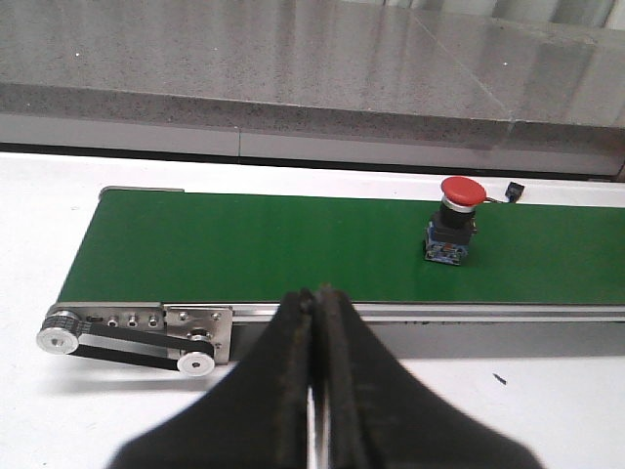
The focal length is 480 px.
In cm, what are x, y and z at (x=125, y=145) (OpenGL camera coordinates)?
(-25.0, 9.2, -64.4)

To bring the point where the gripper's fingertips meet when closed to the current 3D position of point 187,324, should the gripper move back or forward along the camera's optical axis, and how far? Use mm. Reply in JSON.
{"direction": "forward", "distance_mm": 255}

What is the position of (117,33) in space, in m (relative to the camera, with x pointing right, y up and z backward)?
(-0.303, 0.279, -0.751)

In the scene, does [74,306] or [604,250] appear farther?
[604,250]

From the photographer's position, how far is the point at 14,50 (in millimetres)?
650

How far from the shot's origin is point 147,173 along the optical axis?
0.626m

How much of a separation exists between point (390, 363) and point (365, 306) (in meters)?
0.317

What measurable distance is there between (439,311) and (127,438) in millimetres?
257

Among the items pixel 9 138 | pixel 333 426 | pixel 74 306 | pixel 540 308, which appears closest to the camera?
pixel 333 426

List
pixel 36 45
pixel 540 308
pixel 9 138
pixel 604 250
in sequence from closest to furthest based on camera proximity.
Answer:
pixel 540 308
pixel 604 250
pixel 9 138
pixel 36 45

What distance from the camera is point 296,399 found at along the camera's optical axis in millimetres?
67

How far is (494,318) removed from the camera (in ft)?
1.347

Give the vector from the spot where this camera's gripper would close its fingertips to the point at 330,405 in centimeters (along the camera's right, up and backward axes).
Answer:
(0.3, 0.0, 3.3)

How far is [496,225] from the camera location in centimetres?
50.2

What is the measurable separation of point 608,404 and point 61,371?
46.2 cm

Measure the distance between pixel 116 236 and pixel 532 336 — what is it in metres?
0.403

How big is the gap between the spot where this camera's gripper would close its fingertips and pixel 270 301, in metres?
0.267

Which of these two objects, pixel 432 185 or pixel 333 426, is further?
pixel 432 185

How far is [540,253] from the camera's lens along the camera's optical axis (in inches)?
18.52

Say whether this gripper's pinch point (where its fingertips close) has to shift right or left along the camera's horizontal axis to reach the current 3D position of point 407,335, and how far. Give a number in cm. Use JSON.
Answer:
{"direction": "right", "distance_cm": 9.0}

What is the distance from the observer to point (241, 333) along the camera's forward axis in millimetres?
434

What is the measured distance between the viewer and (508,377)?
1.422ft

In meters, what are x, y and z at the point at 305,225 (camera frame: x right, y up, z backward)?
(-0.008, -0.010, -0.464)

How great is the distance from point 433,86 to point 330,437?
0.725m

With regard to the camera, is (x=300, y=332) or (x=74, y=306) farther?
(x=74, y=306)

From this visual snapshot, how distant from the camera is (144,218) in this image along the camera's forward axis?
1.453 ft

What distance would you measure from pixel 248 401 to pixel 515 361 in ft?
1.457
